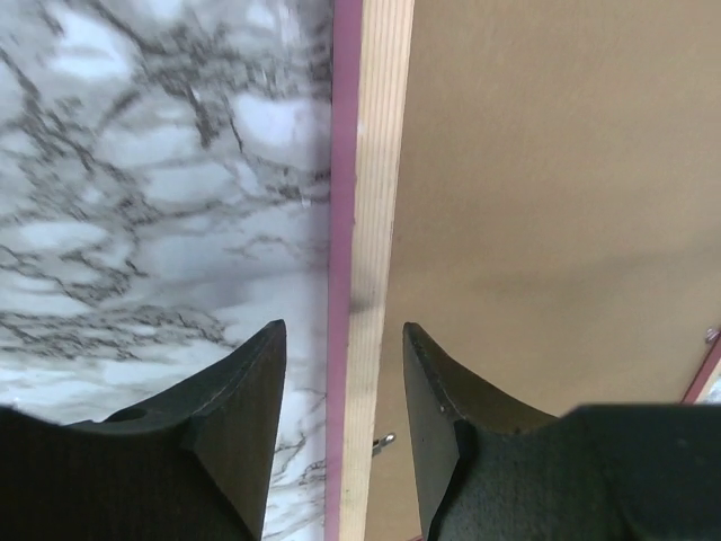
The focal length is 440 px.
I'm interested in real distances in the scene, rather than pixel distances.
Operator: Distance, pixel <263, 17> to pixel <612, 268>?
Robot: That's roughly 8.4 in.
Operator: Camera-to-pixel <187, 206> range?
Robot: 5.4 in or so.
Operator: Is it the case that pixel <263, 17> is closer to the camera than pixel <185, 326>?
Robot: yep
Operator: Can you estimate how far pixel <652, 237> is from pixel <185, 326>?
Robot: Approximately 9.6 in.
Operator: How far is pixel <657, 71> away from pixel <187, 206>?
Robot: I get 7.8 in.
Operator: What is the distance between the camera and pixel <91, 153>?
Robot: Close to 4.7 in.
